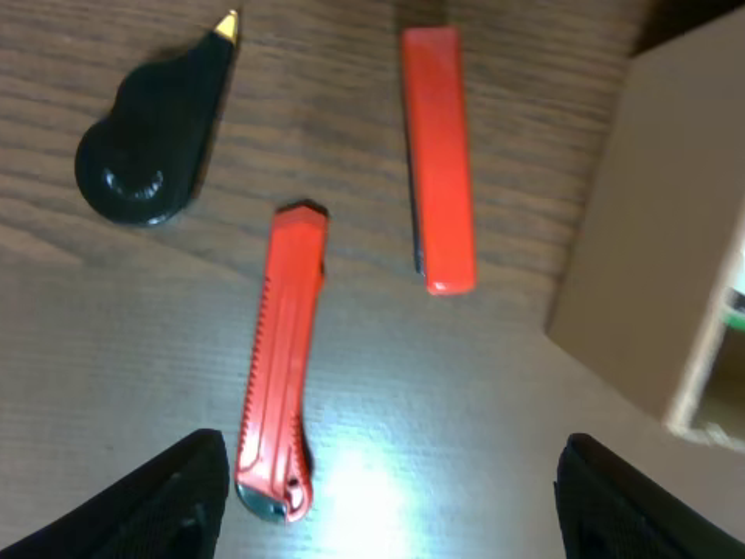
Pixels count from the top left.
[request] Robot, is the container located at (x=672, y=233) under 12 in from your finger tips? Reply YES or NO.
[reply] YES
